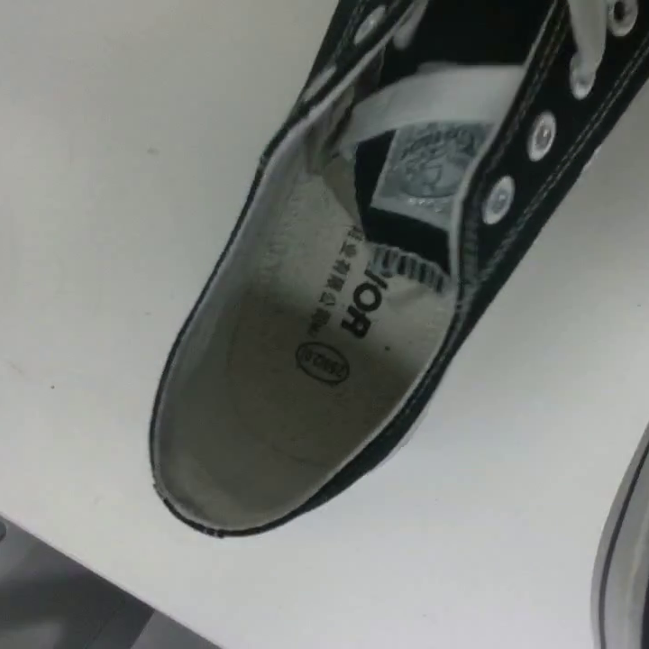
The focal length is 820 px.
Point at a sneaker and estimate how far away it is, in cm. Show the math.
Location: (466, 97)
Edge pixels: (275, 136), (494, 295)
Size in pixels = √((494 - 275)² + (295 - 136)²) = 271 px
Physical size ≈ 6.0 cm
Distance from the camera = focal length · physical size / size in pixels = 820 · 6.0 / 271 = 18.2 cm
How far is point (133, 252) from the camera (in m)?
0.27
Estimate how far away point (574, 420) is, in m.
0.25
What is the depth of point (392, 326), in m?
0.24
